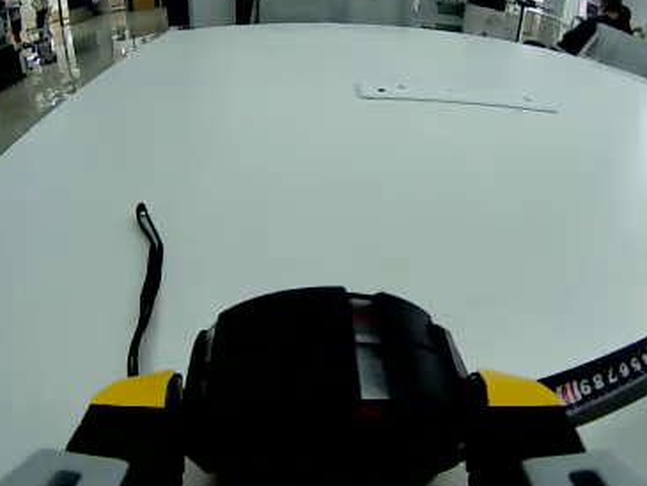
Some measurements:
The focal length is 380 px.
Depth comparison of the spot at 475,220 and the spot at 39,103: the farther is the spot at 39,103.
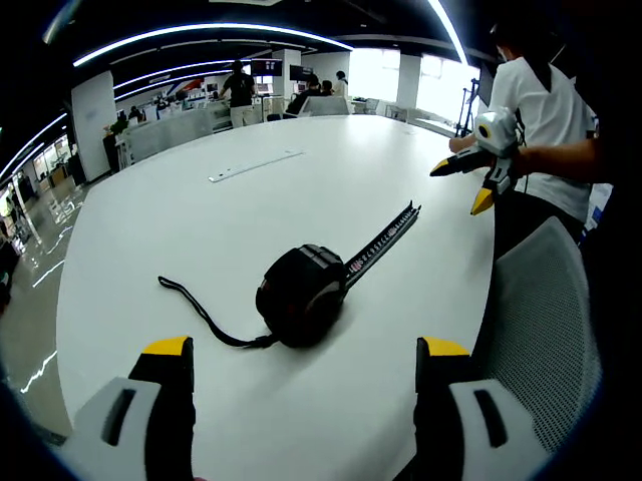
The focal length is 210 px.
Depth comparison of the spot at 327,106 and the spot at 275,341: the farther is the spot at 327,106.
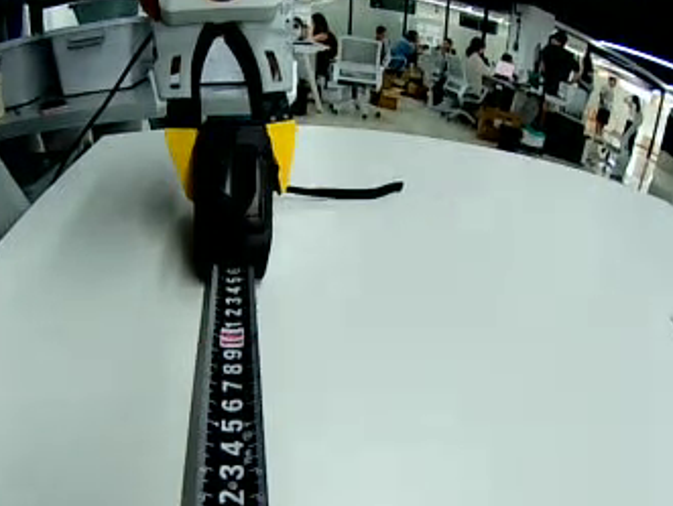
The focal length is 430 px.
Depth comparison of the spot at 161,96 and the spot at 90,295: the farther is the spot at 161,96.
